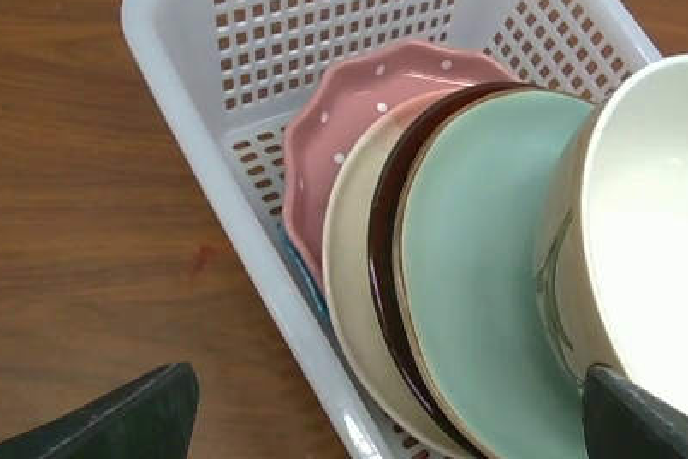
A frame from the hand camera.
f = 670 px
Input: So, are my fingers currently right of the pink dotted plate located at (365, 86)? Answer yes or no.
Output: yes
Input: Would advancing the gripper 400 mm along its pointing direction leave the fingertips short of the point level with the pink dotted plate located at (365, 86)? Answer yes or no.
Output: no
